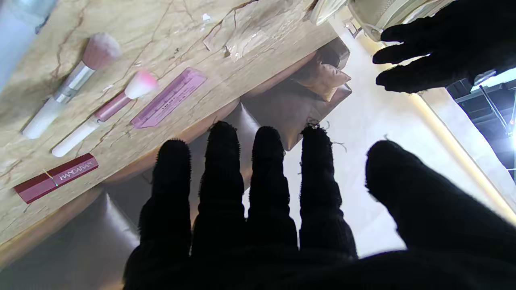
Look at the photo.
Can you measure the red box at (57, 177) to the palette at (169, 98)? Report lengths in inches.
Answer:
6.8
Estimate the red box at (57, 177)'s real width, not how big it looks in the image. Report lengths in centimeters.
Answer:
2.4
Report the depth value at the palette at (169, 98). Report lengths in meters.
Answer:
0.298
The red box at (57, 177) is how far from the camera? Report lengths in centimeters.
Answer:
27.6
